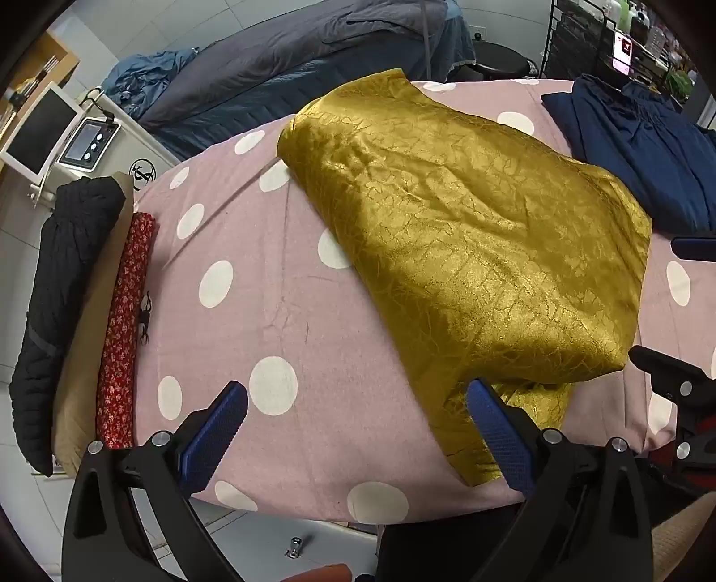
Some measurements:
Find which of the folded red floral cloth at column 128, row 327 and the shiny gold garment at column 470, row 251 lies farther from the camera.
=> The folded red floral cloth is the more distant one.
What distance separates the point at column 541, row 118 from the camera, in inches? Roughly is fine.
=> I'd say 14 in.
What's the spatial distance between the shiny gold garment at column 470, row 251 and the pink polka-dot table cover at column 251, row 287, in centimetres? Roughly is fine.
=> Looks like 31 cm.
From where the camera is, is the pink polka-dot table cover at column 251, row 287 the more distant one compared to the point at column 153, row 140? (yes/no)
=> No.
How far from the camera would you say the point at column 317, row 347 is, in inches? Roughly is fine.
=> It's about 13 in away.
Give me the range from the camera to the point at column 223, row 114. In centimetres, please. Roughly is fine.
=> Roughly 88 cm.
